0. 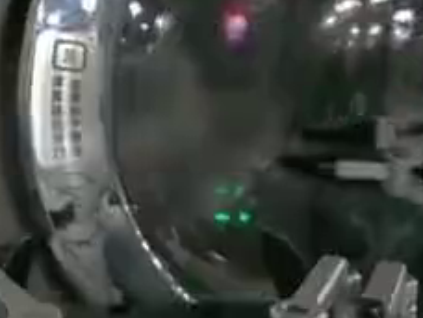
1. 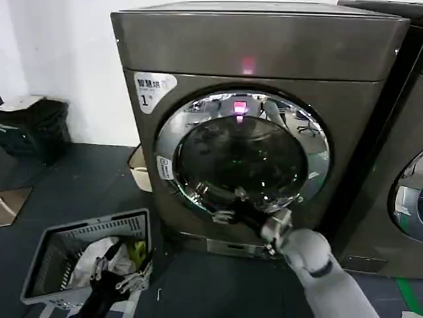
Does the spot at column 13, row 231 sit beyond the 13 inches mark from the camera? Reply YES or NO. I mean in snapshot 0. YES.
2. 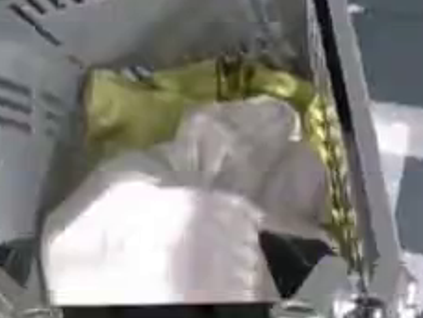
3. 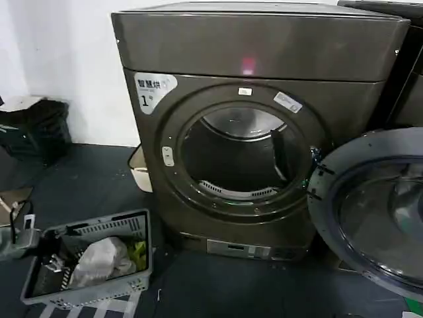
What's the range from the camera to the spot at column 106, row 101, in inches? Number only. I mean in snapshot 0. 18.3
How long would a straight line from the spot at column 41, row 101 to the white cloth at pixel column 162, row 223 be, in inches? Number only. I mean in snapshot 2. 5.9
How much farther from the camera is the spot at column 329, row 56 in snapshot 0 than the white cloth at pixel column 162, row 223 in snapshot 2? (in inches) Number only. 6.1
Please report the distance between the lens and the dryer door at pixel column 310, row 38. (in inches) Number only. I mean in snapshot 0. 21.8
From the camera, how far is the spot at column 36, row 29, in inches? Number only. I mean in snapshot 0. 17.5
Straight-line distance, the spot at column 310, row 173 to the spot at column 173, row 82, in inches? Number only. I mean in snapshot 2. 5.3
